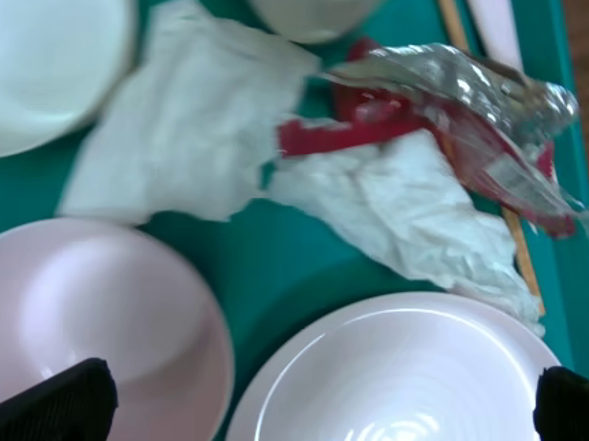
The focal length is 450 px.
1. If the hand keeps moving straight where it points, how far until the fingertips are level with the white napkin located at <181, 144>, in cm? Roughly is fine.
11
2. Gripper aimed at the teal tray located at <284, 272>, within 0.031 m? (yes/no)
no
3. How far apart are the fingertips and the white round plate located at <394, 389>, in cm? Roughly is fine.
15
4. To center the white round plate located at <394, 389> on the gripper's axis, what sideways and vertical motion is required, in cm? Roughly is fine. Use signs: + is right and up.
4, -11
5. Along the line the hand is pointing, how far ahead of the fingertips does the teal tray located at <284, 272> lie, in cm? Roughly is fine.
12
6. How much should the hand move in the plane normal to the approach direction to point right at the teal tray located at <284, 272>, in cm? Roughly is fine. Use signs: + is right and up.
-2, -5
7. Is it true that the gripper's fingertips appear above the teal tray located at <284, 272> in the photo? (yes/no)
no
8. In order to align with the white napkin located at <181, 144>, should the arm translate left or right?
left
